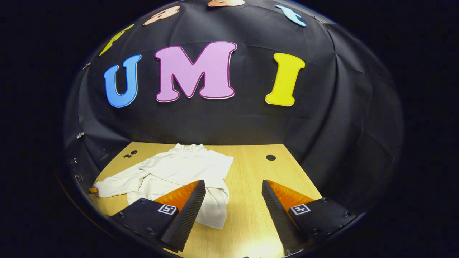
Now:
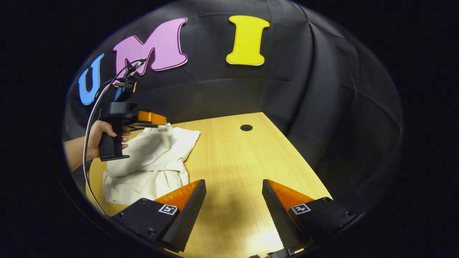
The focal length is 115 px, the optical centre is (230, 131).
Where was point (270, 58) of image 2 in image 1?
[299, 98]
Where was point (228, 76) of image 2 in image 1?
[264, 113]
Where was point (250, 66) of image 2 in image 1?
[283, 106]
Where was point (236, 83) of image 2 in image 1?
[269, 119]
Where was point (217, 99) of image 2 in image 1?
[251, 130]
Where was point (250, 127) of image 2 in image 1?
[274, 158]
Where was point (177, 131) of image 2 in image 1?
[211, 153]
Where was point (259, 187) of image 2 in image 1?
hidden
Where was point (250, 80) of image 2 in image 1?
[280, 118]
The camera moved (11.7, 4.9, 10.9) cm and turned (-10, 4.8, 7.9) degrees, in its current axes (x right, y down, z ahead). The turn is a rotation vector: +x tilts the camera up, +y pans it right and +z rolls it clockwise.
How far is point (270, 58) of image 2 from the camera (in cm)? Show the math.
Same point in image 1: (299, 98)
Lens distortion: too large to triangulate
Depth ≈ 42.9 cm
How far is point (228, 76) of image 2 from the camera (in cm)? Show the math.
Same point in image 1: (264, 113)
Lens distortion: too large to triangulate
Depth ≈ 46.9 cm
